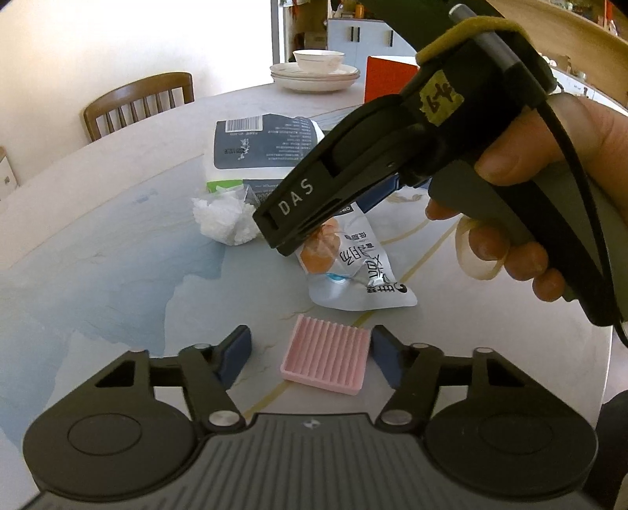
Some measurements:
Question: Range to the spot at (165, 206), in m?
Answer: 0.266m

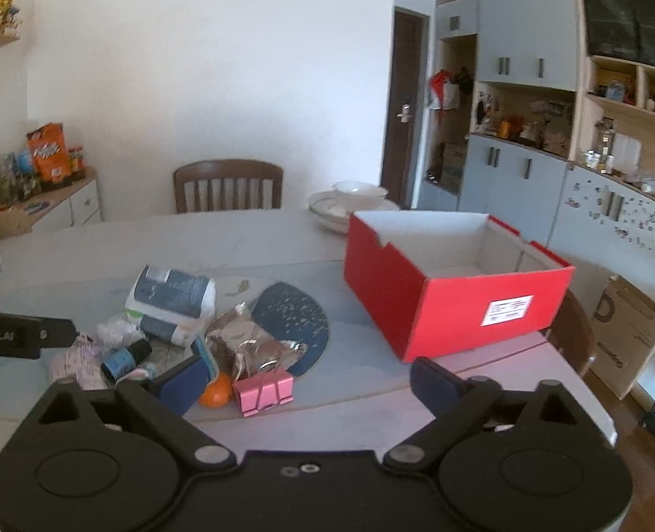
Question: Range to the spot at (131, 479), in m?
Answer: 0.040m

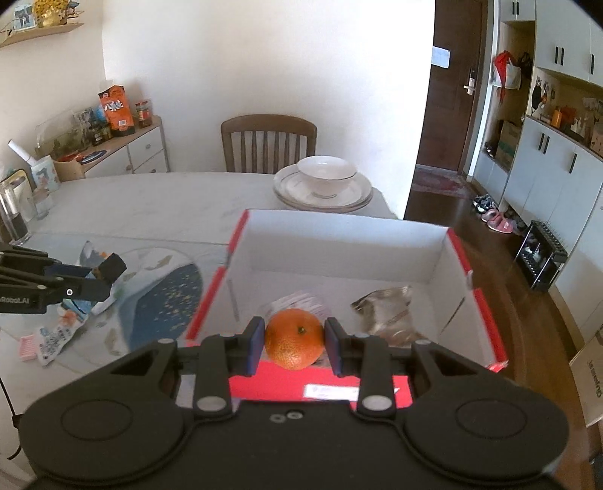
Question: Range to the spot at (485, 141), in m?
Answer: 2.219m

